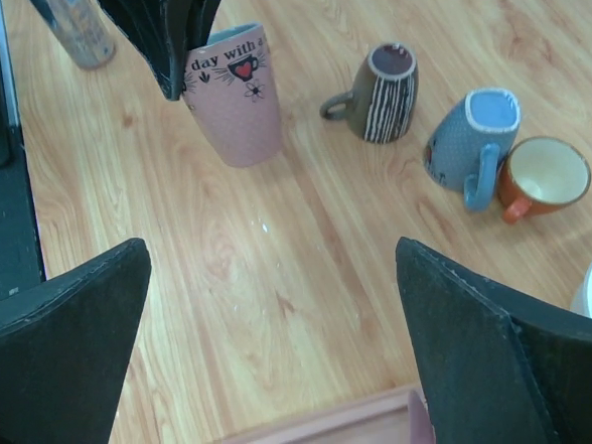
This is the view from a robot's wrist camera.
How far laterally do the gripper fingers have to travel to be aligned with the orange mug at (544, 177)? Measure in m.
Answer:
0.23 m right.
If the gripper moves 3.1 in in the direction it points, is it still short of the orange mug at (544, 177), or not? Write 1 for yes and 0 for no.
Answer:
1
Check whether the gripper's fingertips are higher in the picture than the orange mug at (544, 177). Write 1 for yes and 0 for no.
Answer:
0.
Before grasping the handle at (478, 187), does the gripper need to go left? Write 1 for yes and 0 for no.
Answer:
0
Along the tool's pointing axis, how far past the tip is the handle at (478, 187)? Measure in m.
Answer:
0.15 m.
